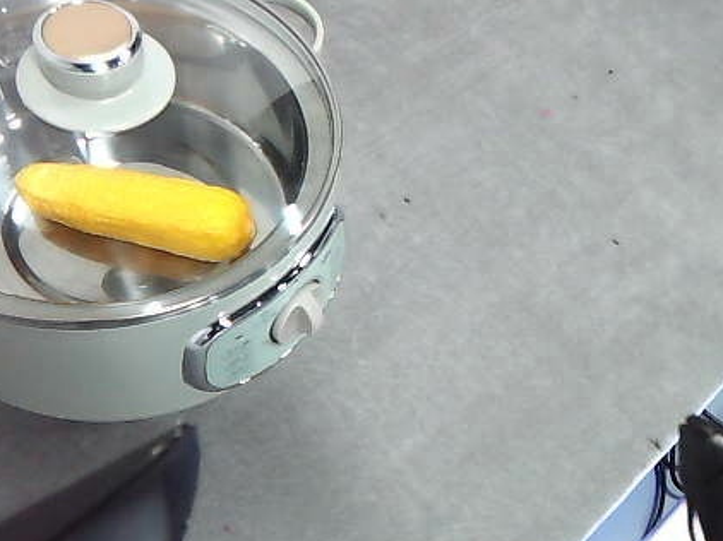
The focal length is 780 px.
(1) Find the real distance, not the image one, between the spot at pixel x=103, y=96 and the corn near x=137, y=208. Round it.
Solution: 8 cm.
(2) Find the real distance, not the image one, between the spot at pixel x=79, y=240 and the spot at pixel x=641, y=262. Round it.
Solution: 39 cm.
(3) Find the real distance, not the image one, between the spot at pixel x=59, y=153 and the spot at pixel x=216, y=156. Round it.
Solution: 9 cm.
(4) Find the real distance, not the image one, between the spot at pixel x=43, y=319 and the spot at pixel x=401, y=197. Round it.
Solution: 29 cm.
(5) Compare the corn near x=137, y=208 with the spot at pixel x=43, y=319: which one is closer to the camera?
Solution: The spot at pixel x=43, y=319.
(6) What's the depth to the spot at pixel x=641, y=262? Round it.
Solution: 58 cm.
